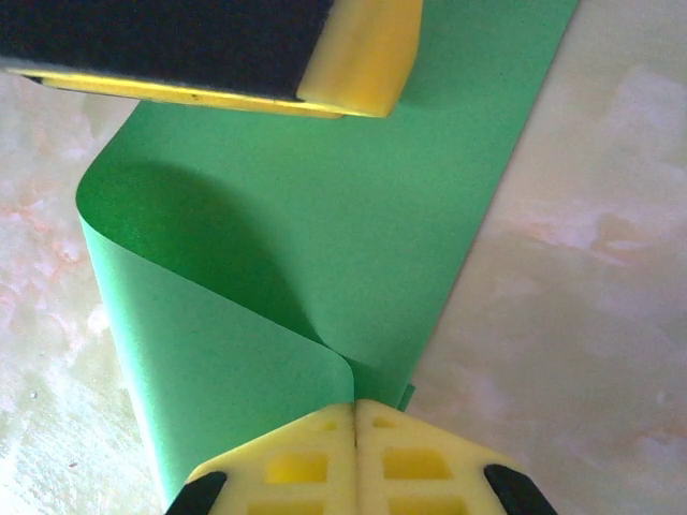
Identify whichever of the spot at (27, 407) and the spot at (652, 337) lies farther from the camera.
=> The spot at (27, 407)
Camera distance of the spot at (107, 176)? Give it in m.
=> 0.123 m
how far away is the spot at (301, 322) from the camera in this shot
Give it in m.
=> 0.102 m
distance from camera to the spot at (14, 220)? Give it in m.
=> 0.137 m
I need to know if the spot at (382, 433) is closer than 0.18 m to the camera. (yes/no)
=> Yes
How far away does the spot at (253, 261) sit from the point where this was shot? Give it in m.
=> 0.107 m
